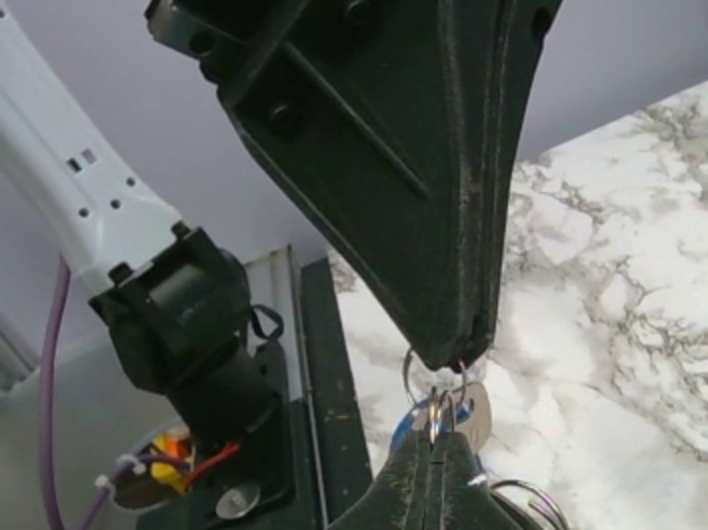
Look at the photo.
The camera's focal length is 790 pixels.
please estimate depth for the point at (135, 359)
=> 50.3 cm
Please determine whether the point at (139, 379) is closer to the camera than the point at (249, 105).
=> No
Need to know if the point at (491, 241) is further from the camera than the point at (687, 27).
=> No
Measure the point at (491, 241) to the point at (687, 27), straight line.
=> 72.3 cm
Tell me if the point at (293, 141) is nearer to the camera than 10 cm.
=> No
